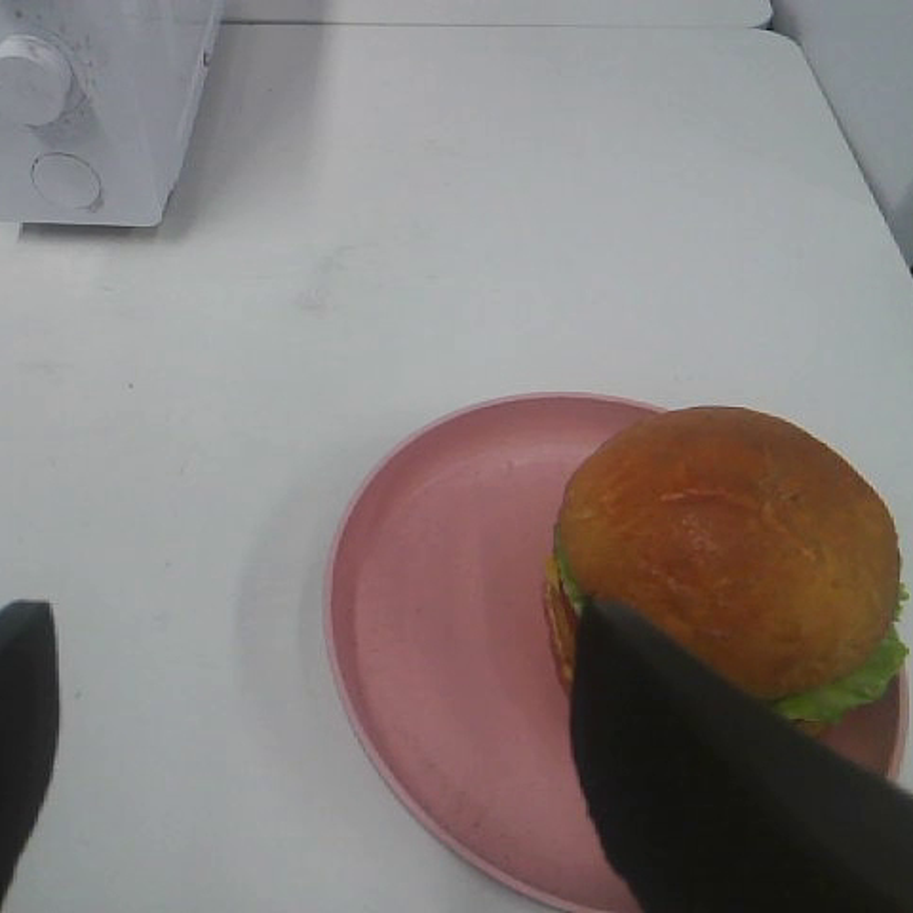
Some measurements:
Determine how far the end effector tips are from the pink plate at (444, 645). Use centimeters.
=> About 25.8 centimeters.
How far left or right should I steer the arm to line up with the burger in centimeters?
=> 12.8 centimeters right.
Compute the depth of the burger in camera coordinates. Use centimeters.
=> About 29.1 centimeters.
